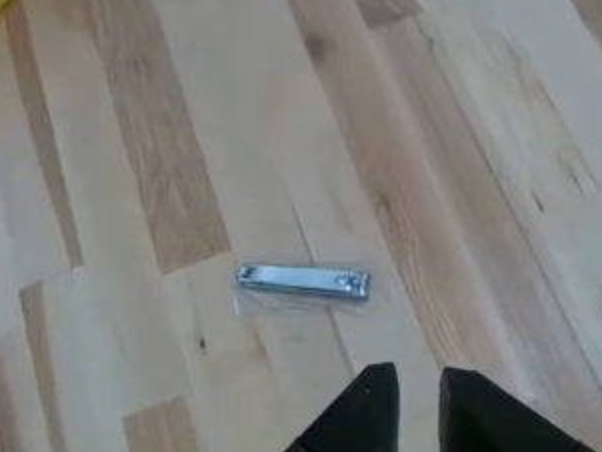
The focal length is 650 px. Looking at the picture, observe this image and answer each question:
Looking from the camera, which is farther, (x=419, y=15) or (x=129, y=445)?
(x=419, y=15)

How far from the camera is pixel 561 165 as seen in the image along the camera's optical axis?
38.3 centimetres

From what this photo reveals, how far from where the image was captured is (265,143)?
16.62 inches

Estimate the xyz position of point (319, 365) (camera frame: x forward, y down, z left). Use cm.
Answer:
(36.2, 7.9, -1.0)

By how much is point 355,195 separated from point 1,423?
9.69 inches

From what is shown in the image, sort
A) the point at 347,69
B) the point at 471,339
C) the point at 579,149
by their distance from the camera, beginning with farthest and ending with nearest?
the point at 347,69 > the point at 579,149 > the point at 471,339

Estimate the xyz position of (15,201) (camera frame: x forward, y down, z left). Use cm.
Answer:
(43.6, -1.5, 18.4)

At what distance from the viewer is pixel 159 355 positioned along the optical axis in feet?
1.25

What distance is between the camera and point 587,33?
16.34 inches

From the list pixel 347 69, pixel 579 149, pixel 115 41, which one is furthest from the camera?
pixel 115 41

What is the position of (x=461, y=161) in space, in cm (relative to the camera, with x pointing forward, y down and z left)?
(39.5, -4.0, -9.9)

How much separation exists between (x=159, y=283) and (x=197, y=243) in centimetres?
3.3

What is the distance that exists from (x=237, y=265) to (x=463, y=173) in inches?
5.83

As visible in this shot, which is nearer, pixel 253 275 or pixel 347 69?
pixel 253 275

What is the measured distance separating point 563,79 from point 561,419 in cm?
21.3

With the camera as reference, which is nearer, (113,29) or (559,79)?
(559,79)

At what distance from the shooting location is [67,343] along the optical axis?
0.39 meters

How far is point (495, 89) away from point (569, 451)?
0.37 metres

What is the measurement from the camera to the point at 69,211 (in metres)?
0.43

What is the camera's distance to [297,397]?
357 millimetres

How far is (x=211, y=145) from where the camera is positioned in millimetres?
428

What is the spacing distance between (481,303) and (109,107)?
0.28m

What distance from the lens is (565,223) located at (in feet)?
1.21
